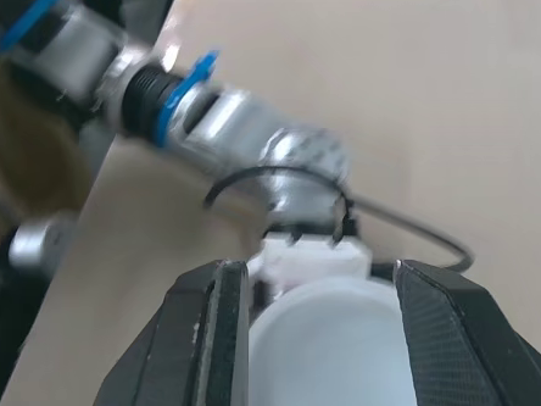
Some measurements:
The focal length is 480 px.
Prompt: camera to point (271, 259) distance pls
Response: 0.227m.

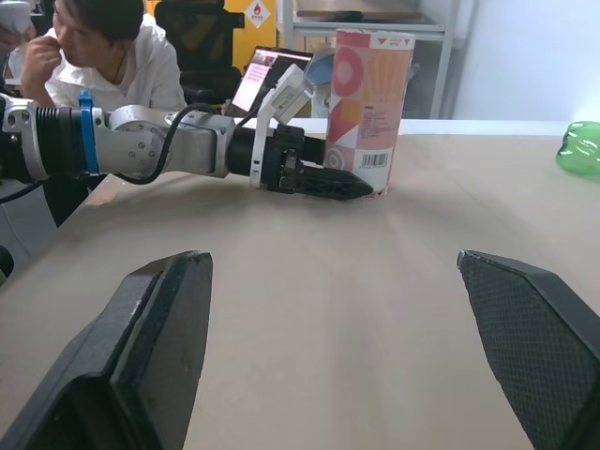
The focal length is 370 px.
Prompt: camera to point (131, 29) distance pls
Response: 0.890m.

